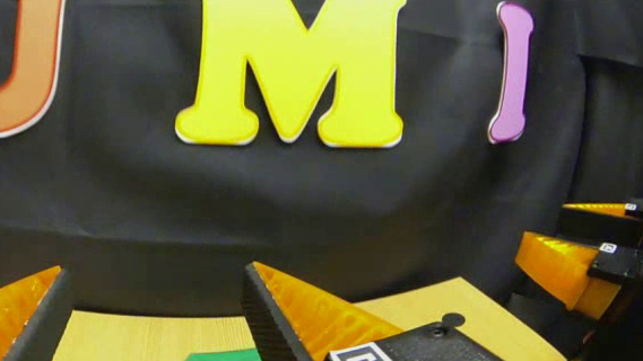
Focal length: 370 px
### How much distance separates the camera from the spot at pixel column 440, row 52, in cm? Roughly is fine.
57 cm.

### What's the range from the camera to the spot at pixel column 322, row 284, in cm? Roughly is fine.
59 cm.

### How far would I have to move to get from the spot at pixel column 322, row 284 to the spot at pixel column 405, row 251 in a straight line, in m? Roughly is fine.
0.17 m.

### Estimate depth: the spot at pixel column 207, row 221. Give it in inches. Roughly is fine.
19 in.

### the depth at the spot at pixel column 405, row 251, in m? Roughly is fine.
0.65 m.

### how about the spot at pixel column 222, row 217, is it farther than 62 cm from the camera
No.

